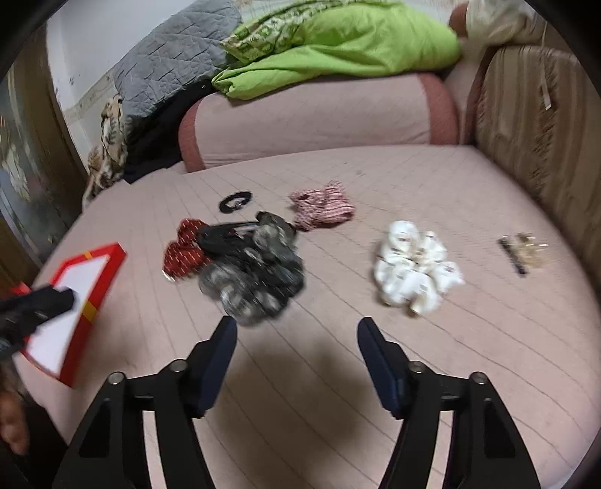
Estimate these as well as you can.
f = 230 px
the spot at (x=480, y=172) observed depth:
33.8 centimetres
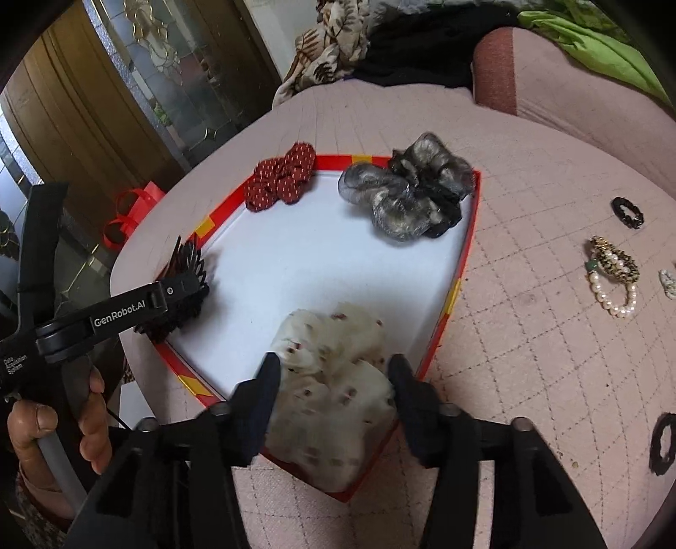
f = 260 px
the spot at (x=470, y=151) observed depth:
26.4 centimetres
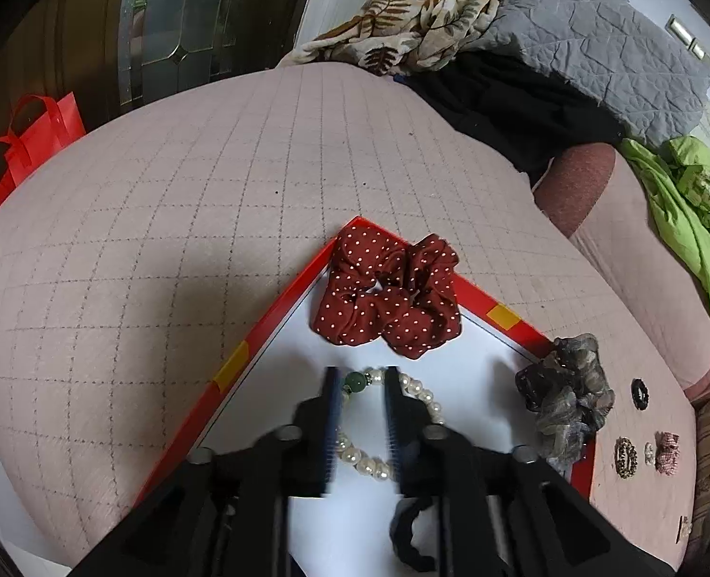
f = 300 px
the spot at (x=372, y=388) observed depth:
16.1 centimetres
